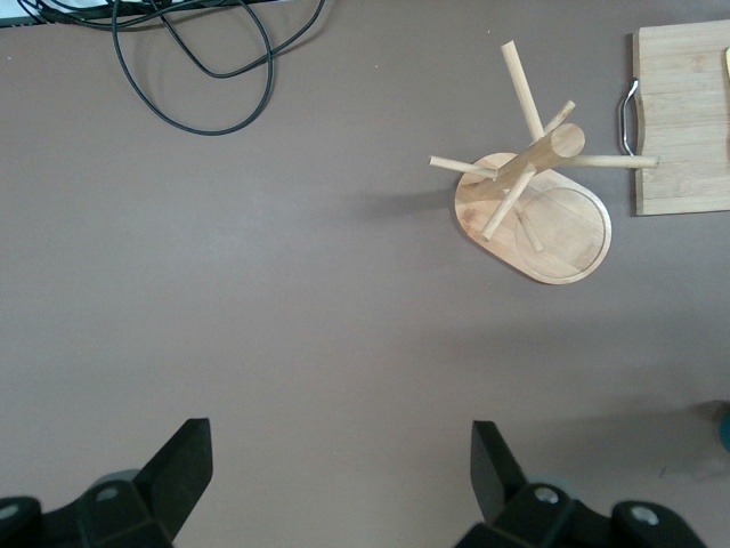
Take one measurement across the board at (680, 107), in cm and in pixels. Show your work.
Actual span: about 23.9 cm
Opposite edges: (680, 24), (680, 214)
Apparent span = 214 - 24 = 190 px
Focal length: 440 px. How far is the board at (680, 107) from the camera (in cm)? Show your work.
Distance from the camera = focal length * actual span / apparent span = 440 * 23.9 / 190 = 55.3 cm
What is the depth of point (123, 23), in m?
0.597
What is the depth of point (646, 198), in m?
0.575
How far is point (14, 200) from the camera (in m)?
0.628
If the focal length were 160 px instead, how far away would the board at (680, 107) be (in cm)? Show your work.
Distance from the camera = focal length * actual span / apparent span = 160 * 23.9 / 190 = 20.1 cm
